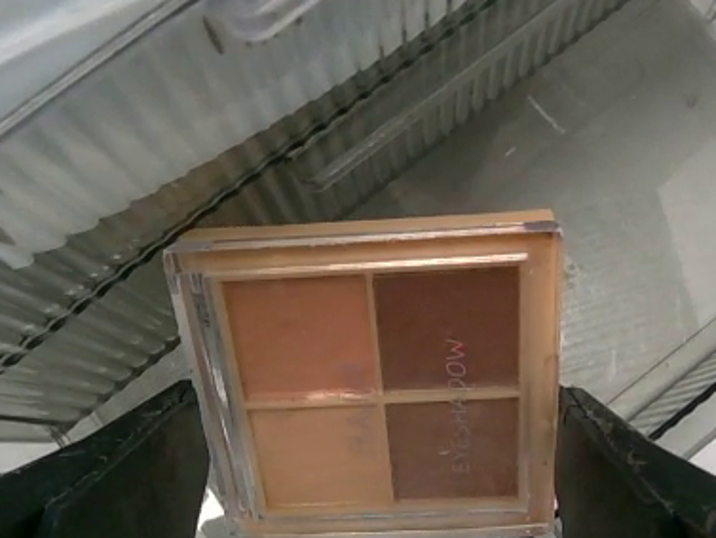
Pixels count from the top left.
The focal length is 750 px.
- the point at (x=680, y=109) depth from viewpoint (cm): 24.8
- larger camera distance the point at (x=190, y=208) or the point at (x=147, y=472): point at (x=190, y=208)
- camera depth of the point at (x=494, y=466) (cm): 13.7
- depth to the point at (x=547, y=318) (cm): 12.6
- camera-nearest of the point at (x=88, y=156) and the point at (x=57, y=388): point at (x=88, y=156)
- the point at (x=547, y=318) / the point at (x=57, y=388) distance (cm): 10.2
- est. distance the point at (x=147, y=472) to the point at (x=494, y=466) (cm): 6.4
